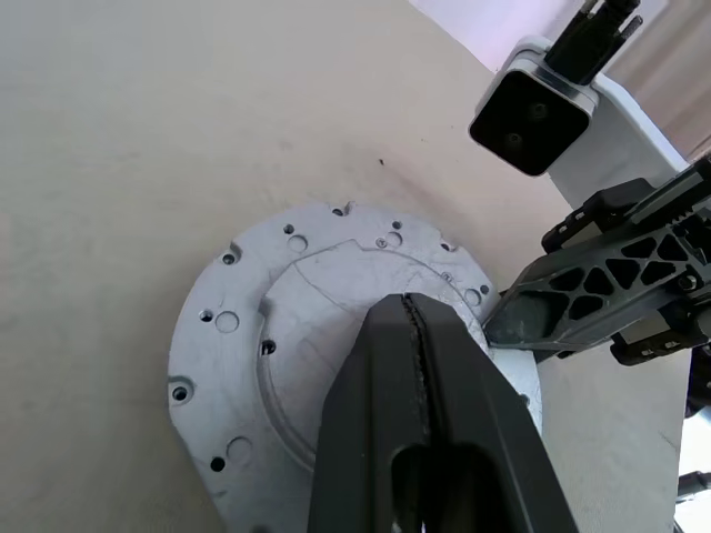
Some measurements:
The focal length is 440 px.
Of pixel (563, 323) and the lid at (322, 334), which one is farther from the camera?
Pixel (563, 323)
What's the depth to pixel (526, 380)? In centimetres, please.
About 12.2 centimetres
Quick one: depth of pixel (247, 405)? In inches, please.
About 3.6 inches
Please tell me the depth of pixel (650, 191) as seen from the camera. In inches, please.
About 6.1 inches
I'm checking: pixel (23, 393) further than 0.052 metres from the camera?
Yep
